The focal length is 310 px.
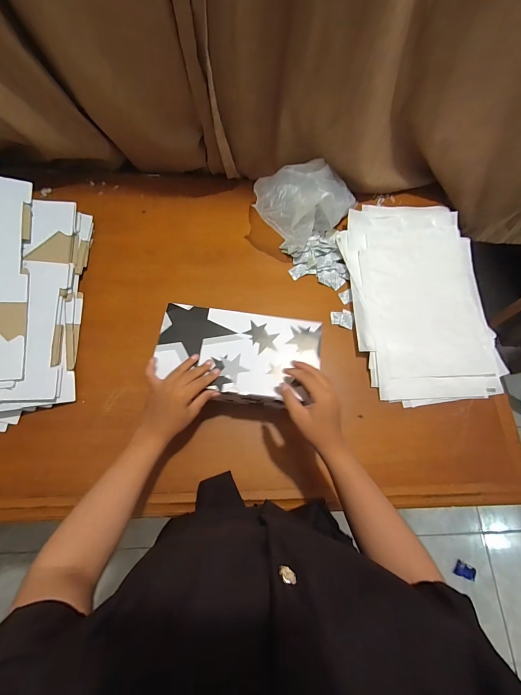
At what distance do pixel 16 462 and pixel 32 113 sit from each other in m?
0.654

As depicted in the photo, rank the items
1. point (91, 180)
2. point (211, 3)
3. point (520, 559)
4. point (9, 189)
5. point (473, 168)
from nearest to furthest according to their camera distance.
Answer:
point (211, 3) < point (9, 189) < point (473, 168) < point (91, 180) < point (520, 559)

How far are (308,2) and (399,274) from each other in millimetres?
481

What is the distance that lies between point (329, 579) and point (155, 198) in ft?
2.680

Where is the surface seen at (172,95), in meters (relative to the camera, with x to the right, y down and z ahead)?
(-0.165, -0.472, 0.576)

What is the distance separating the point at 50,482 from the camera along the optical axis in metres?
0.537

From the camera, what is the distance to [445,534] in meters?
1.164

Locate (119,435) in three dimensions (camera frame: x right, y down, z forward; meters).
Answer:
(-0.266, 0.166, 0.578)

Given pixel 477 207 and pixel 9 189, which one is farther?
pixel 477 207

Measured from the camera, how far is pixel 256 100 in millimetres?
581

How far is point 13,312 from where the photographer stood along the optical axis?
56.7 centimetres

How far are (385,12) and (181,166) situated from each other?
18.94 inches

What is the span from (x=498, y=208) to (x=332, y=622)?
94.1 centimetres

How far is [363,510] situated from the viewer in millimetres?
391

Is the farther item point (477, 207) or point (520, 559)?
point (520, 559)

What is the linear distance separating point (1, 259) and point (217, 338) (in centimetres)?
44.3

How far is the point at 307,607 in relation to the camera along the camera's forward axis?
222 millimetres

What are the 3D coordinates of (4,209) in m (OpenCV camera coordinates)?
(-0.500, -0.271, 0.600)

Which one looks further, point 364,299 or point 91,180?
point 91,180

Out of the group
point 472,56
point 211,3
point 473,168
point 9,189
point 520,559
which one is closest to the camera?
point 211,3

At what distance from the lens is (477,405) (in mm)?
603

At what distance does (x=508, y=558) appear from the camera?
3.816ft

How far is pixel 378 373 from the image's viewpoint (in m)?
0.609
